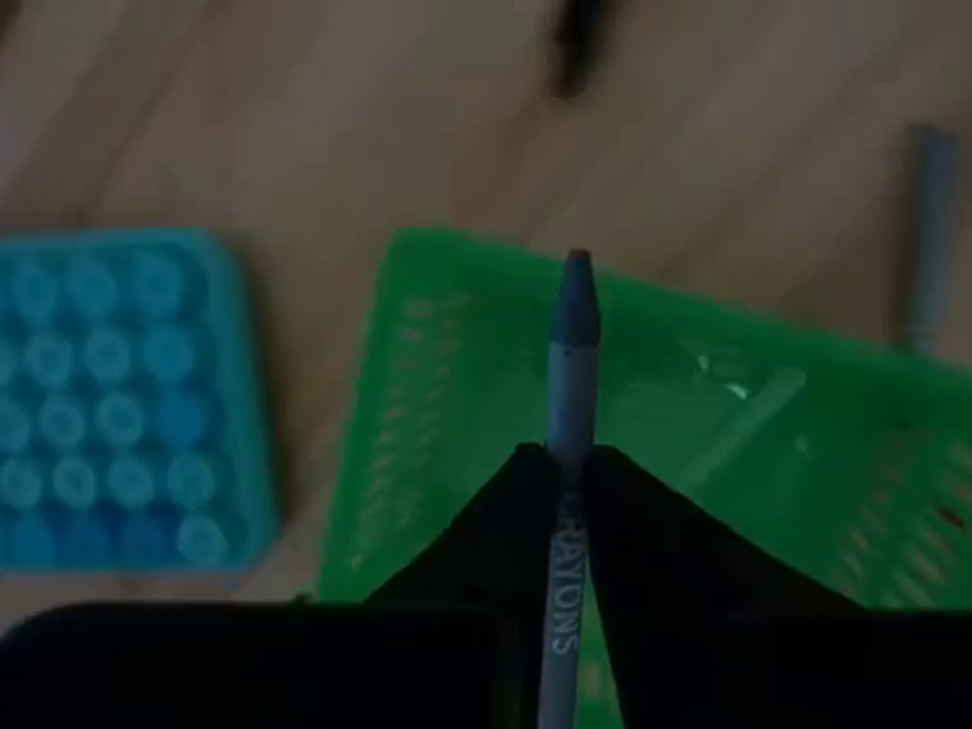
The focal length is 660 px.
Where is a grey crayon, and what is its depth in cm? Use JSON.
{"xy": [576, 322], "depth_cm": 10.0}
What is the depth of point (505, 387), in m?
0.201
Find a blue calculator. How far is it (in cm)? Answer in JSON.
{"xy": [65, 428], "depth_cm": 19.7}
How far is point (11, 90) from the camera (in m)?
0.204
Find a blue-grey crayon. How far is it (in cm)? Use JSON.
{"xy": [934, 195], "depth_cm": 17.7}
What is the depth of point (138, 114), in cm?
20.1
